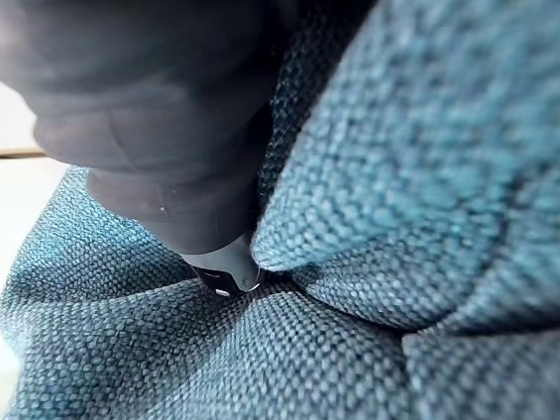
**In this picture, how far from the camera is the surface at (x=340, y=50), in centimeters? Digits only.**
5.0

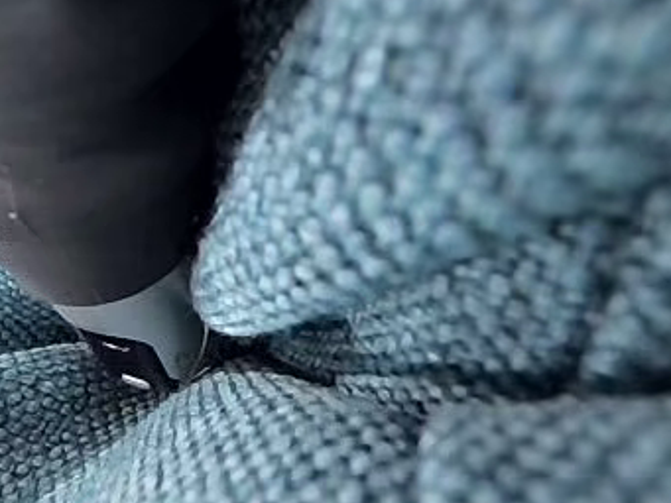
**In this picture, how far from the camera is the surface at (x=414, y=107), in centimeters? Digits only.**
3.3

